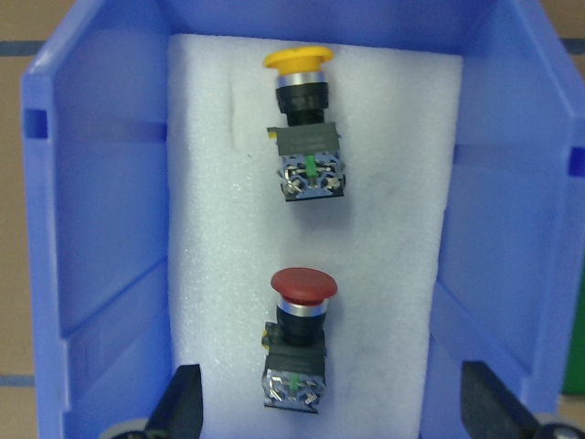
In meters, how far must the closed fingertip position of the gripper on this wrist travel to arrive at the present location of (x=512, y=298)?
0.084

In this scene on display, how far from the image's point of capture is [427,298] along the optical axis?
26.6 cm

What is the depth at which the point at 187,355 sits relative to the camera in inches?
10.87

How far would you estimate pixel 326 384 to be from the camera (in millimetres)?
277

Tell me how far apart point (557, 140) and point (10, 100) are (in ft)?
1.055

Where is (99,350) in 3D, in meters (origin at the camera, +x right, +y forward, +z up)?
(-0.092, 0.200, -0.061)

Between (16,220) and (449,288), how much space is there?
0.293 meters

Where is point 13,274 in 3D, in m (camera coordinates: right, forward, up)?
(-0.203, 0.305, -0.039)

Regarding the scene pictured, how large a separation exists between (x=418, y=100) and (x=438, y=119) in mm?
16

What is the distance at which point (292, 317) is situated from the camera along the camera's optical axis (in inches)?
9.45

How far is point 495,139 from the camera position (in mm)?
201

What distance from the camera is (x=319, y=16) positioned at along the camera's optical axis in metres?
0.230

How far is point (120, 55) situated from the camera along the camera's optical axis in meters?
0.198

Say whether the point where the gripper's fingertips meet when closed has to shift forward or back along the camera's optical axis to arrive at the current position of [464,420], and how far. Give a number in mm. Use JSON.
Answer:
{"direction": "back", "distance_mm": 18}

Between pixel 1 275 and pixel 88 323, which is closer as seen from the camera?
pixel 88 323

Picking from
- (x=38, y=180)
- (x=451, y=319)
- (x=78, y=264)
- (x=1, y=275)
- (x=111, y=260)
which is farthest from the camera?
(x=1, y=275)

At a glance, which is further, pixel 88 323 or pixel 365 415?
pixel 365 415

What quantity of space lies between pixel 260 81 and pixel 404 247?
0.133 meters

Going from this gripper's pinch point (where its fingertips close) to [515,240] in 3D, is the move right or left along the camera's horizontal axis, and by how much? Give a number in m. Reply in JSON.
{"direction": "right", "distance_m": 0.081}

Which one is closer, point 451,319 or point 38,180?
point 38,180

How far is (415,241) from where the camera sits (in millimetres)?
261

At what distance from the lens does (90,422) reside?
0.195 m

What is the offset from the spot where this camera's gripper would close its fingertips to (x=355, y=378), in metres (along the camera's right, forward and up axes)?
(0.027, 0.115, -0.045)

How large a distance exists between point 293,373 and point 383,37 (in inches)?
7.75

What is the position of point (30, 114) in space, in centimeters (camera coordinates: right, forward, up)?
(-9.5, 15.2, 3.8)

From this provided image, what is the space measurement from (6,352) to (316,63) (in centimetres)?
30.3

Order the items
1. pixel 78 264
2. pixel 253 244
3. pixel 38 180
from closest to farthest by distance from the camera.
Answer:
pixel 38 180, pixel 78 264, pixel 253 244
